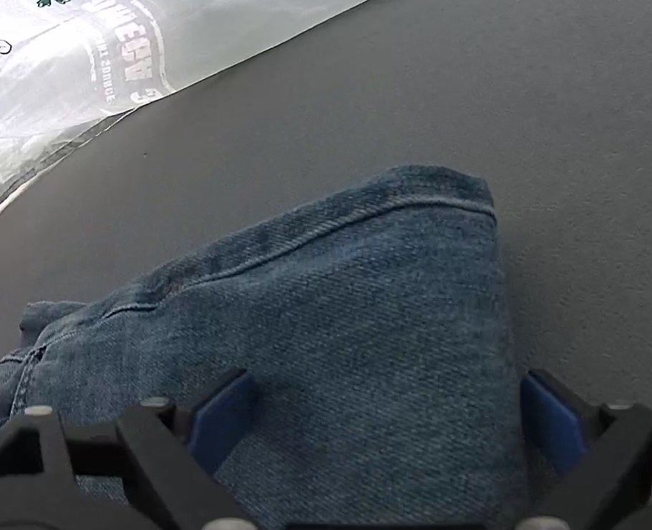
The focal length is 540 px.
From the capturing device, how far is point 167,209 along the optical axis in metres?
0.340

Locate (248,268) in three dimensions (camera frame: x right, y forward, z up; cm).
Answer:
(-2.3, 15.8, -0.1)

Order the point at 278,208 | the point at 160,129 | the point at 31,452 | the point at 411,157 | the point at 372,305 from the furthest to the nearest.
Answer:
the point at 160,129
the point at 278,208
the point at 411,157
the point at 372,305
the point at 31,452

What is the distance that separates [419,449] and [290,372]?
0.130ft

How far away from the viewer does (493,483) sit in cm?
10.3

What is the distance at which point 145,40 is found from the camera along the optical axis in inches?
15.48

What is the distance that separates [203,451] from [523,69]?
20.8cm

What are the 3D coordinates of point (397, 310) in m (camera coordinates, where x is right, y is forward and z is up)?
(0.017, 0.127, -0.011)

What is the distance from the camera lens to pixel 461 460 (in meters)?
0.106

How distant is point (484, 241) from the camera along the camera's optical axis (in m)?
0.134

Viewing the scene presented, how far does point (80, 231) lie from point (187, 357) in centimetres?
31.3

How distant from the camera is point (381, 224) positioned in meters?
0.140

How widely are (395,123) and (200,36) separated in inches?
8.39

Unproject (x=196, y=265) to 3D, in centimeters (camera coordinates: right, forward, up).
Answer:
(-4.2, 17.0, 0.0)

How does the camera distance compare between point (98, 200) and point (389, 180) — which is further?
point (98, 200)

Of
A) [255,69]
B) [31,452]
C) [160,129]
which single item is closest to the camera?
[31,452]

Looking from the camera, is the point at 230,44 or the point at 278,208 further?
the point at 230,44

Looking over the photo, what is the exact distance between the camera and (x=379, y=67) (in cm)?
28.3

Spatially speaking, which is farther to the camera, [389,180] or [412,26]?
[412,26]

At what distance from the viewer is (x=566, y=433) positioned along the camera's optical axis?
9.5 centimetres

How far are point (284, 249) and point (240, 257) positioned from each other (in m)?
0.017

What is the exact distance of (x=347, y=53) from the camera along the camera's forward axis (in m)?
0.309

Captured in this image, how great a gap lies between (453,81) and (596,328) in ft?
0.477
